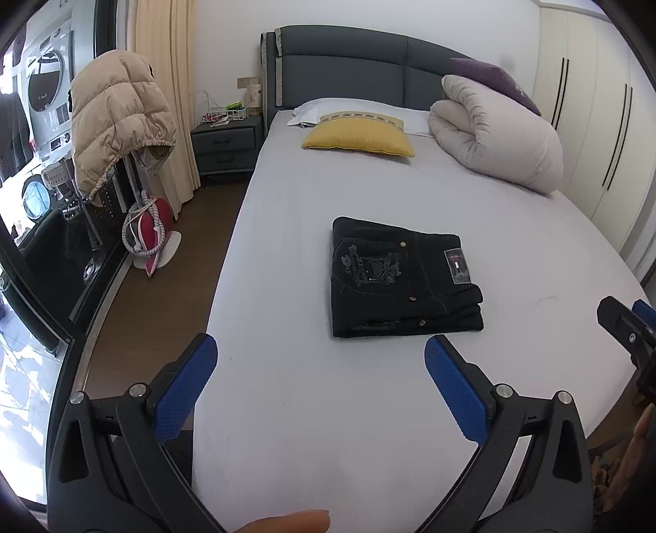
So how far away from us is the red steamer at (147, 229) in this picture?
The distance from the camera to the red steamer at (147, 229) is 101.9 cm.

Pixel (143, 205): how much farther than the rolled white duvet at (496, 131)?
Along the depth axis, pixel (143, 205) lies beyond the rolled white duvet at (496, 131) by 24.1 cm.

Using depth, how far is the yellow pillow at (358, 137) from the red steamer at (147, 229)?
Going straight from the yellow pillow at (358, 137) to the red steamer at (147, 229) covers 104.8 cm.

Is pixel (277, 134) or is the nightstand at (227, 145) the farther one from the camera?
As for pixel (277, 134) and the nightstand at (227, 145), the farther away is the nightstand at (227, 145).

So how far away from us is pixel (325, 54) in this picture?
Pixel (325, 54) has a depth from the camera of 141.1 cm.

